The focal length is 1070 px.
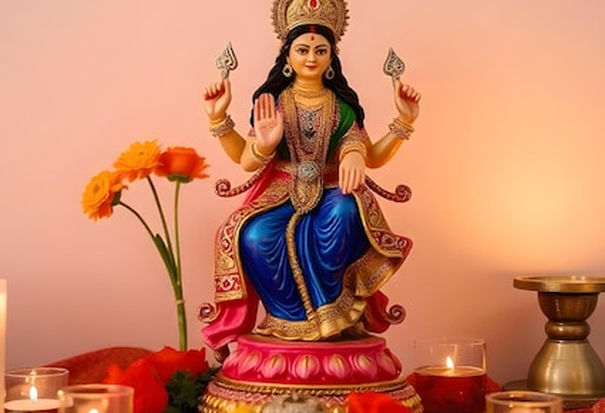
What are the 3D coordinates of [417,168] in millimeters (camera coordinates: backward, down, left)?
(-1790, -63, -193)

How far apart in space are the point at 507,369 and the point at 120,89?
31.3 inches

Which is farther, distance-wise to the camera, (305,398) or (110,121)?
(110,121)

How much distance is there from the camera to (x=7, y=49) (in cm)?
178

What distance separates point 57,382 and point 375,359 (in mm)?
425

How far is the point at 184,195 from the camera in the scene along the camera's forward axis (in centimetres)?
178

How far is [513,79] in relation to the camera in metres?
1.80

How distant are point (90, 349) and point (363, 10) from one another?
28.6 inches

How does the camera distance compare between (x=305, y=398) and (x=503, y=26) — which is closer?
(x=305, y=398)

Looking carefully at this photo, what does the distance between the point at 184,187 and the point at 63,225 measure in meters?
0.21

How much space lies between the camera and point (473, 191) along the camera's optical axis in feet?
5.87

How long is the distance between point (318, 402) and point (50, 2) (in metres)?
0.94

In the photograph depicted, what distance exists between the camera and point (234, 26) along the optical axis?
1.79 m

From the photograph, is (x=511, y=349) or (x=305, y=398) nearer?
(x=305, y=398)

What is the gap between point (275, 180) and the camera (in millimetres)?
1474

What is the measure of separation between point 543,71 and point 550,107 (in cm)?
6

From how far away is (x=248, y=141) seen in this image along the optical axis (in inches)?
58.1

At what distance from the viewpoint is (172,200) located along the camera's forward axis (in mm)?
1778

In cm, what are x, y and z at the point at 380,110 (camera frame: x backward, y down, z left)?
(-178, -16, -13)

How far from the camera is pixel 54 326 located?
1.76 meters

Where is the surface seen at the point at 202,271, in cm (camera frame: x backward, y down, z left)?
(-176, 11, 16)
